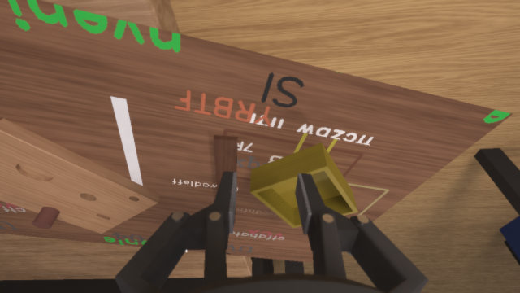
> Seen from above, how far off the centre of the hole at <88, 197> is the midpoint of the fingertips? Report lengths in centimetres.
20.0 cm
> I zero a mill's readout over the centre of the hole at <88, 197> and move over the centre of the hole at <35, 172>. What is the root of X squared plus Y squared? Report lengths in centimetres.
4.8 cm
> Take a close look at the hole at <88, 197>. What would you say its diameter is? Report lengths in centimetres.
1.5 cm
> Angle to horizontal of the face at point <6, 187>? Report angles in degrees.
0°
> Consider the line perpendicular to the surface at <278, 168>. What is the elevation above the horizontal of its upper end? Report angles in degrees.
0°
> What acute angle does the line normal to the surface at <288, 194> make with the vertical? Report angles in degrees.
0°
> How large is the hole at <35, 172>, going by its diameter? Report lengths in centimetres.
2.7 cm
